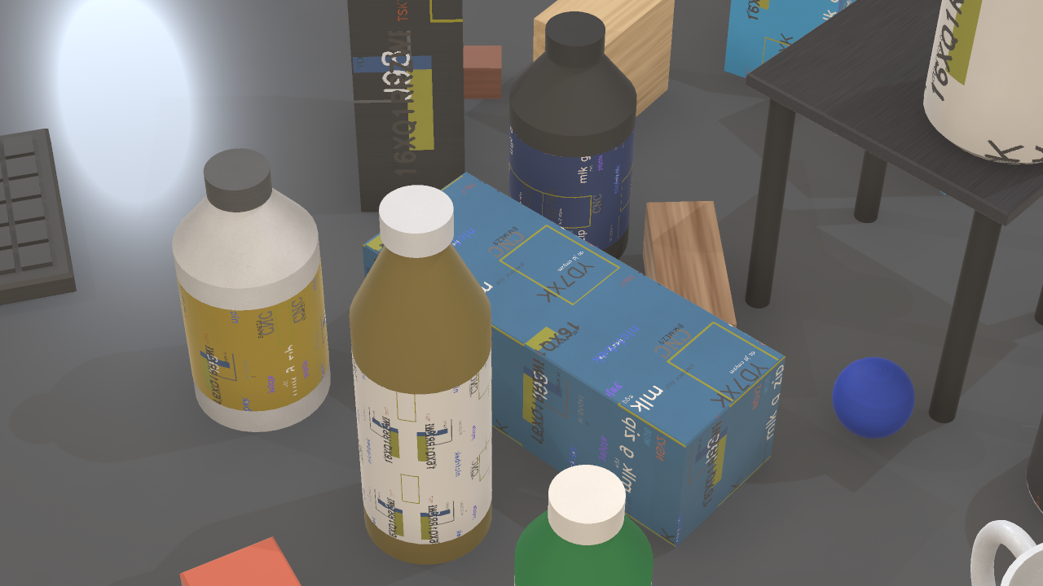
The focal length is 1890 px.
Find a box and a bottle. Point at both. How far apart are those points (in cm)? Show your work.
Box: pixel (613, 365), depth ≈ 86.3 cm
Bottle: pixel (574, 134), depth ≈ 94.5 cm
Offset in the image plane ≈ 11.4 cm
Depth offset = 94.5 − 86.3 = 8.2 cm
Straight-line distance = √(offset in the image plane² + depth offset²) = √(11.4² + 8.2²) = 14.0 cm
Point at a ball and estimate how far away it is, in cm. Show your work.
Pixel: (873, 397)
Edges: (832, 397), (914, 397)
Apparent size = 914 − 832 = 82 px
Real size ≈ 3.9 cm
Depth = focal length × real size ÷ apparent size = 1890 × 3.9 ÷ 82 = 89.9 cm
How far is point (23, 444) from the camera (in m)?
0.920
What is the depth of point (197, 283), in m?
0.867
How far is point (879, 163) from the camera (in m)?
1.016
